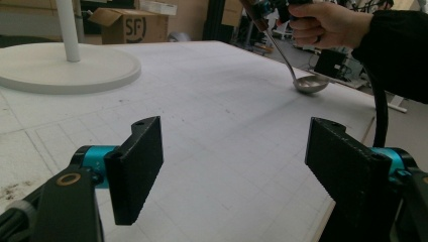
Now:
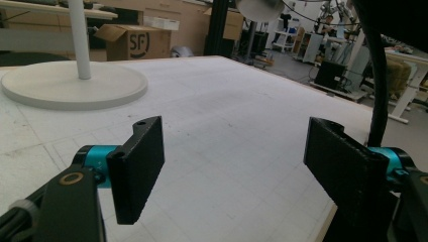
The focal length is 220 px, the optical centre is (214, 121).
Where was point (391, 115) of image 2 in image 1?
[390, 104]
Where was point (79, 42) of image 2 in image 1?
[65, 21]
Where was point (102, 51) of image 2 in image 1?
[97, 37]
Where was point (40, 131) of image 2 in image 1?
[23, 116]
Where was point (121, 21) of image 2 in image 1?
[116, 5]
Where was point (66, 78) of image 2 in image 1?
[53, 60]
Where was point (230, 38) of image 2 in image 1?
[229, 24]
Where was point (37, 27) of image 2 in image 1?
[28, 10]
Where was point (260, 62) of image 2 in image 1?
[260, 49]
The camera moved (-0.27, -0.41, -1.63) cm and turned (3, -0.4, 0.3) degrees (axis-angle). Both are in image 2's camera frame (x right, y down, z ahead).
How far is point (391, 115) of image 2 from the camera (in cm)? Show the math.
Same point in image 1: (390, 104)
Lens distortion: small
Corrected for the turn = (390, 104) rotated by (-3, 0.4, -0.3) degrees = (392, 115)
Disparity in x = 392 - 391 = 1 px, too small to triangulate
Depth by eye ≈ 277.4 cm
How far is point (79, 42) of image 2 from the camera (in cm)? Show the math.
Same point in image 1: (65, 21)
Lens distortion: small
Corrected for the turn = (65, 21) rotated by (-3, 0.4, -0.3) degrees = (70, 36)
Disparity in x = 70 - 79 = -9 px, too small to triangulate
Depth by eye ≈ 34.7 cm
